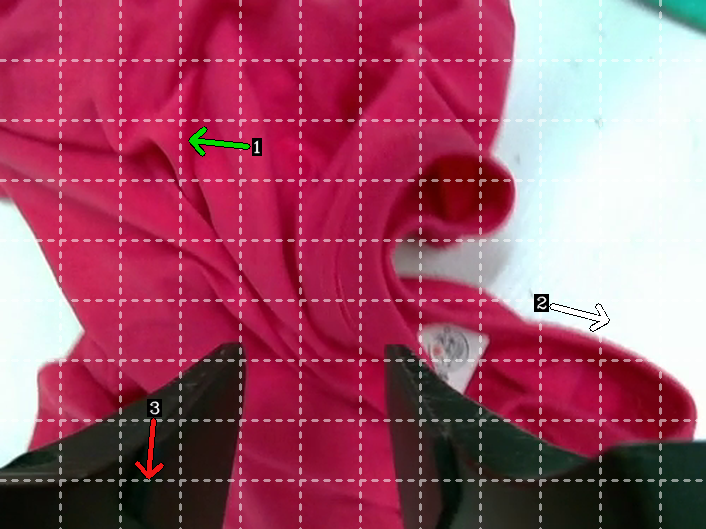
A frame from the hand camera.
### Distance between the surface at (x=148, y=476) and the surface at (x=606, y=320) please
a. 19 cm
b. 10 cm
a

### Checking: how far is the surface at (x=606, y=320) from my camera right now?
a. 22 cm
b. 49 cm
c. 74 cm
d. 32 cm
a

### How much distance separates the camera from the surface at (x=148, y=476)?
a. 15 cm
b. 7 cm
b

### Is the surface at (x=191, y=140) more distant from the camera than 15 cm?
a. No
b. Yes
b

